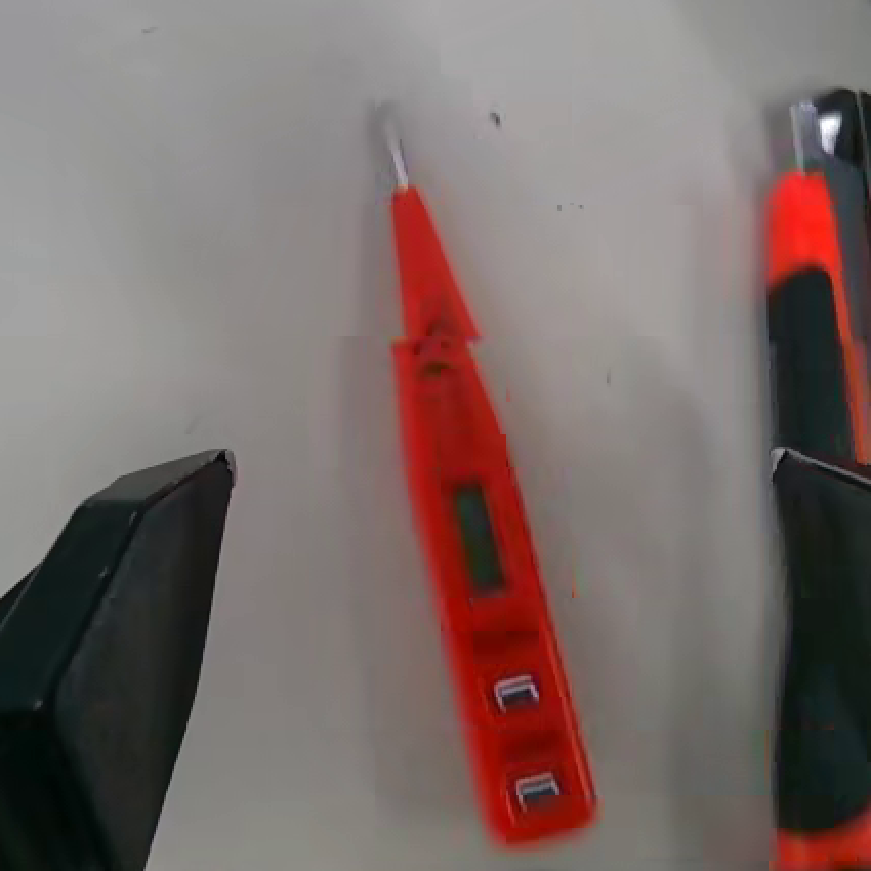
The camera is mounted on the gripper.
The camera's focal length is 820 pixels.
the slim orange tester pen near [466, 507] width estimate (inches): 0.7
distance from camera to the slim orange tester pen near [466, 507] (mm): 130
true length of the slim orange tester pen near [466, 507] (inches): 4.3
